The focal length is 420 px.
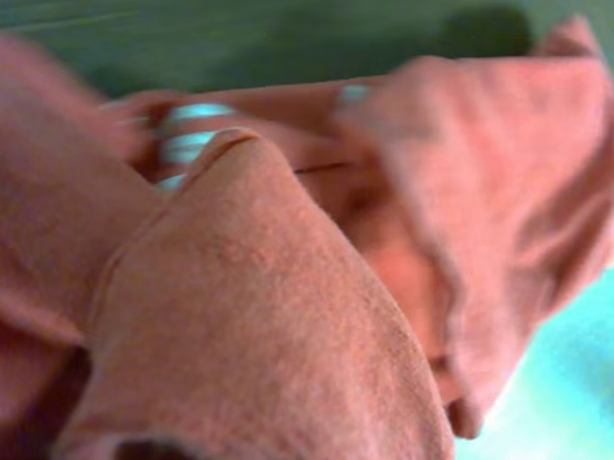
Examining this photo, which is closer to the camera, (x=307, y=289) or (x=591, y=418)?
(x=307, y=289)

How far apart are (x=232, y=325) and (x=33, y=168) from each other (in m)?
0.085

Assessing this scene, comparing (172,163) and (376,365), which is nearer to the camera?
(376,365)

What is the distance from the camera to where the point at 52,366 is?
0.139 meters

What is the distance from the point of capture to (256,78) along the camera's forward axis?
0.599ft

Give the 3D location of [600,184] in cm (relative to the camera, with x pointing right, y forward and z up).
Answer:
(17.4, 23.3, 2.7)

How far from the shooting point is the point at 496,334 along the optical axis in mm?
186

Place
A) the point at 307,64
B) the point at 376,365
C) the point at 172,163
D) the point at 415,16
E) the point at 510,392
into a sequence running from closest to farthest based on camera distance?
the point at 376,365 < the point at 172,163 < the point at 307,64 < the point at 415,16 < the point at 510,392

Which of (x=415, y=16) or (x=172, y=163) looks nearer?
(x=172, y=163)

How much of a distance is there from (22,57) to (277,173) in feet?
0.375

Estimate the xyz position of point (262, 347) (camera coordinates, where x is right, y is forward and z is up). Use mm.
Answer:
(-7, 71, -19)

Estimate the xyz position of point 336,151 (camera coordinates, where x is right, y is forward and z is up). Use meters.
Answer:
(0.012, 0.159, 0.029)

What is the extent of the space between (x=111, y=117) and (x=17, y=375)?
86 millimetres

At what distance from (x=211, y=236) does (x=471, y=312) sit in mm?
133

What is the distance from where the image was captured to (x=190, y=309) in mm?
77

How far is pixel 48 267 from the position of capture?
11.0cm

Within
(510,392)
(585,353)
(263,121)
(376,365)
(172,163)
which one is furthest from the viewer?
(585,353)

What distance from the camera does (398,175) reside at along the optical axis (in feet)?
0.490

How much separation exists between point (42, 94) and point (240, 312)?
0.118 meters

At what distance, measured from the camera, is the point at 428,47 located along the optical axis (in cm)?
21.8

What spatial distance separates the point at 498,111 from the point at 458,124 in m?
0.030

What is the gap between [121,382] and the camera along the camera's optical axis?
0.074 m

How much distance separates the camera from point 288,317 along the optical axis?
0.074 metres
